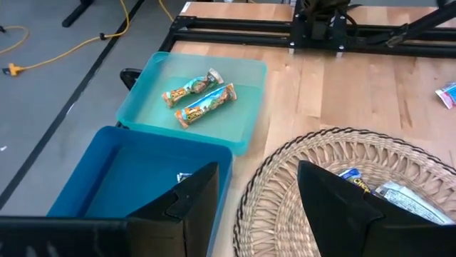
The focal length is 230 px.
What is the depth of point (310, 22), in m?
0.510
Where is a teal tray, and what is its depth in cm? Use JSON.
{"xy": [224, 128], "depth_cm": 46.6}
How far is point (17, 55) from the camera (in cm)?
229.5
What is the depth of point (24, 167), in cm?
157.3
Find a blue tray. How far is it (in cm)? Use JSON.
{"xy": [133, 160], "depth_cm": 45.4}
